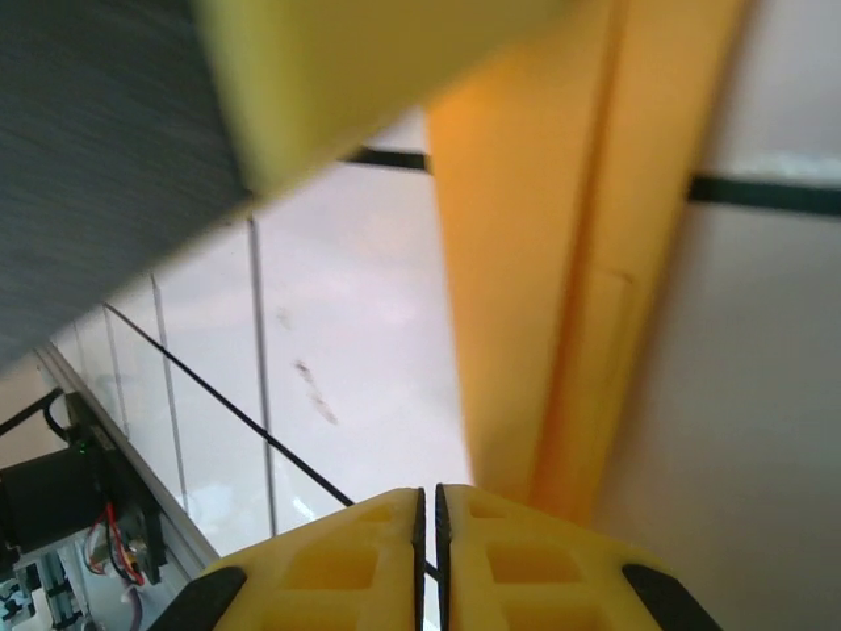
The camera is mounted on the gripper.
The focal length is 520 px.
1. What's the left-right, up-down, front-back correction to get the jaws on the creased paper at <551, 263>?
1.9 centimeters to the right, 4.3 centimeters up, 1.1 centimeters forward
